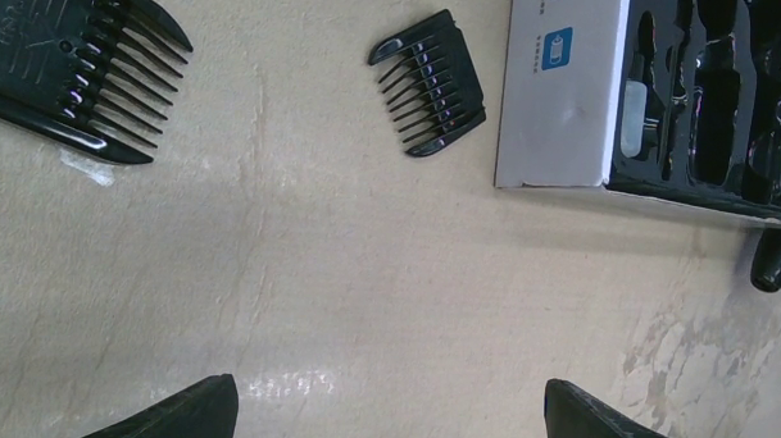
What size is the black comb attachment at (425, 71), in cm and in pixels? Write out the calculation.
Actual size ≈ 4.8 cm
Opposite edges: (407, 29), (454, 140)
Size in the image = √((454 - 407)² + (140 - 29)²) = 121 px
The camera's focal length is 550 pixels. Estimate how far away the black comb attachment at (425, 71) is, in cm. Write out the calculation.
Depth = focal length × actual size / size in the image = 550 × 4.8 / 121 = 21.8 cm
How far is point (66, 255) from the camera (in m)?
0.164
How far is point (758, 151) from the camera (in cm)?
34.4
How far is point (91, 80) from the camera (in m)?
0.154
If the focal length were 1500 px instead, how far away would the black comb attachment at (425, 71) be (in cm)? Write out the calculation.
Depth = focal length × actual size / size in the image = 1500 × 4.8 / 121 = 59.5 cm
